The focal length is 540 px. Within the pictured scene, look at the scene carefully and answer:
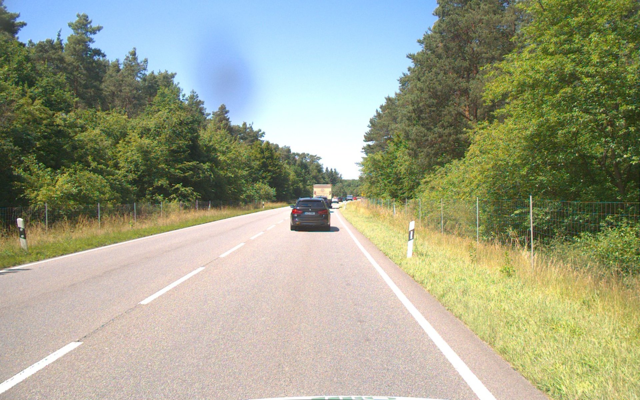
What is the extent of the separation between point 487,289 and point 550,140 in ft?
41.2

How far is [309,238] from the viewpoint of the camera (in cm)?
2003

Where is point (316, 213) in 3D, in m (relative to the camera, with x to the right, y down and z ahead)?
(-0.37, 0.70, 23.52)

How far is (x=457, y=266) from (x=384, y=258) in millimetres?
2814

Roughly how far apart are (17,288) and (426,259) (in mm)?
8221

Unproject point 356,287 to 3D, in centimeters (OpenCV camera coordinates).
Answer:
(54, 150, 931)

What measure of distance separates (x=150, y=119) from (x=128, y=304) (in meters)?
46.5

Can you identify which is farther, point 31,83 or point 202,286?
point 31,83

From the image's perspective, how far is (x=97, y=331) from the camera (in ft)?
19.9

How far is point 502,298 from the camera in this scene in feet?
25.2

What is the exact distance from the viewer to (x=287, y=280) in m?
10.1

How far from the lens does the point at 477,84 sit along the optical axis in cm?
3631

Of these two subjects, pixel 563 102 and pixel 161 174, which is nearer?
pixel 563 102

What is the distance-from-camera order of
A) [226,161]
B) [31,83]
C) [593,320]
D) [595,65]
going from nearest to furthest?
[593,320] → [595,65] → [31,83] → [226,161]

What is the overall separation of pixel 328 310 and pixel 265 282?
8.34 feet

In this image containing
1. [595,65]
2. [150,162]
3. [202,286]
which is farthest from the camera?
[150,162]

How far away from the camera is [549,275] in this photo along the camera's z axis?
910 cm

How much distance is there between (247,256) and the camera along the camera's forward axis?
13794mm

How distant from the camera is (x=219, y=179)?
6065cm

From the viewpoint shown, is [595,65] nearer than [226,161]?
Yes

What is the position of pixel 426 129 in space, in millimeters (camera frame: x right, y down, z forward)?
(7868, -4951, 41772)

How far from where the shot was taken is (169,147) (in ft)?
168

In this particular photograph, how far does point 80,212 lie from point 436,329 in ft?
94.1
